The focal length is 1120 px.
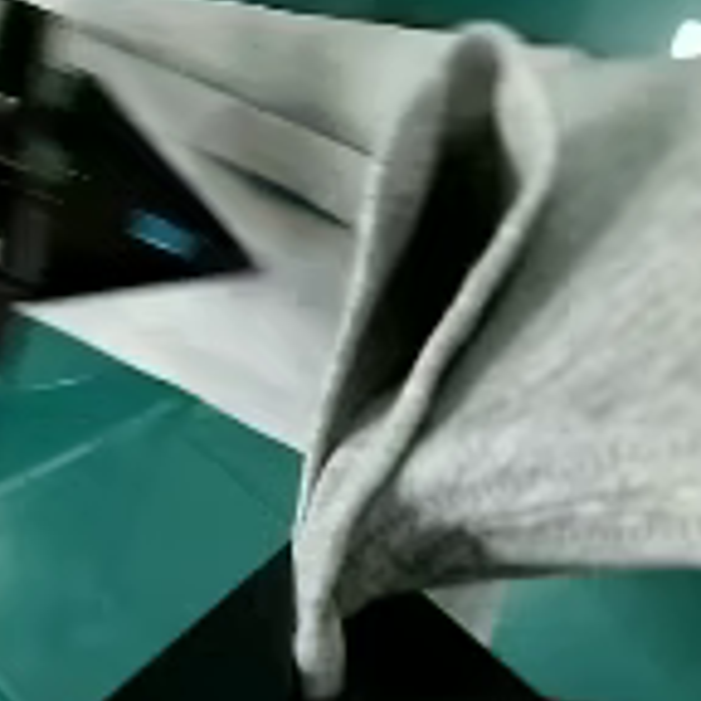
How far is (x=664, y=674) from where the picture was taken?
34.4cm

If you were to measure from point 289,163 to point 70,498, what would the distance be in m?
0.199

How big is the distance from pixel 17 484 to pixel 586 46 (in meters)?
0.316

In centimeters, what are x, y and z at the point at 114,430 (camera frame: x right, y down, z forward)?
(-9.9, 3.4, 46.4)

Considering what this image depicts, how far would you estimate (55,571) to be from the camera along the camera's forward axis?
0.496m

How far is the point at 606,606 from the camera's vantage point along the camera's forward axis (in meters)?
0.352

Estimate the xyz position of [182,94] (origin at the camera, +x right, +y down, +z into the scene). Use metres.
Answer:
(-0.059, -0.089, 0.390)

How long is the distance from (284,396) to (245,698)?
28.9 cm

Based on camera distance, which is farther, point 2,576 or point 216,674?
point 2,576

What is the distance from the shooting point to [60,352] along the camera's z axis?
47.4cm

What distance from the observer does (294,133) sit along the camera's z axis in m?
0.370

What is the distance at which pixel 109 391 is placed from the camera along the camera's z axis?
1.514 ft

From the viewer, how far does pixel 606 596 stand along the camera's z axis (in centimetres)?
35.2

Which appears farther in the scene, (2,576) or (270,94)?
(2,576)

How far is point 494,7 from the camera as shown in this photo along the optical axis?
13.69 inches

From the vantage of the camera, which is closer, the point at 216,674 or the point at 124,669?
the point at 216,674

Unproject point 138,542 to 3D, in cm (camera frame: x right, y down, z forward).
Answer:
(-8.9, 8.1, 46.4)

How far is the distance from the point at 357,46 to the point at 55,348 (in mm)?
199

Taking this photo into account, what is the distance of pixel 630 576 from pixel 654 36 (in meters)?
0.159

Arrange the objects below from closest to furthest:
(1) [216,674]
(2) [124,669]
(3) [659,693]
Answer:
1. (1) [216,674]
2. (3) [659,693]
3. (2) [124,669]

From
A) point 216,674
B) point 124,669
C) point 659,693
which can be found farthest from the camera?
point 124,669

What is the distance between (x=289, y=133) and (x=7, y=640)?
297mm

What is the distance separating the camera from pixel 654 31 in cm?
32.3
